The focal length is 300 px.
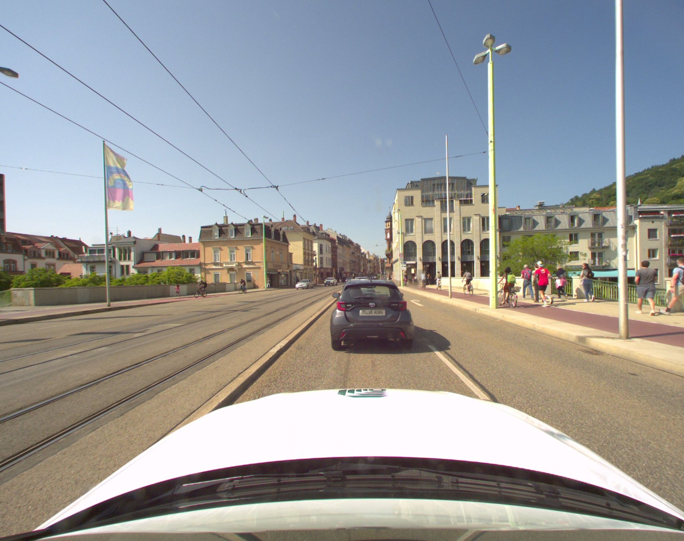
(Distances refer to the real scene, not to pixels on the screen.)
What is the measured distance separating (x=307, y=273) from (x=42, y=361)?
64.4 metres

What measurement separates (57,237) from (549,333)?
11007 centimetres

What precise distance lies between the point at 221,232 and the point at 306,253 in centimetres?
2297

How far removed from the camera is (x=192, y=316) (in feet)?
41.6

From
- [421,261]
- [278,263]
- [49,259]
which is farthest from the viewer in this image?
[49,259]

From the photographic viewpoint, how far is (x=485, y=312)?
444 inches

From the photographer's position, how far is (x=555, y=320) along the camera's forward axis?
27.0ft

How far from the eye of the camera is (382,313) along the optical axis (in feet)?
19.8

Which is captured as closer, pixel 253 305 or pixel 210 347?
pixel 210 347

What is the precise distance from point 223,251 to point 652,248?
6328cm

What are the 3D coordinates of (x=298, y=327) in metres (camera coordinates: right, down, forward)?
(-1.24, 1.62, 8.58)

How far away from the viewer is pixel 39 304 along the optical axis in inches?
757

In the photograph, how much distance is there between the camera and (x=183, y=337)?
7902mm

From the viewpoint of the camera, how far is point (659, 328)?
648 cm

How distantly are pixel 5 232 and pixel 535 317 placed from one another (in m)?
21.1

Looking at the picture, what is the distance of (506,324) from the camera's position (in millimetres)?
9025

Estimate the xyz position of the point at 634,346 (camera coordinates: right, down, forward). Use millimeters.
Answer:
(5443, 1384, 5187)

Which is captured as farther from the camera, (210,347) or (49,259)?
(49,259)

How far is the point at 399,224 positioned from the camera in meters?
44.7

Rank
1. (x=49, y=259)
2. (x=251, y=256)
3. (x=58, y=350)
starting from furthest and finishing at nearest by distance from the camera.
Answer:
(x=49, y=259)
(x=251, y=256)
(x=58, y=350)

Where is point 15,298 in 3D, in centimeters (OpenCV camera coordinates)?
(-1983, 169, 1918)

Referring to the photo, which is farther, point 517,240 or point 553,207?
point 553,207

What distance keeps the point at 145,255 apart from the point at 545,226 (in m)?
65.3
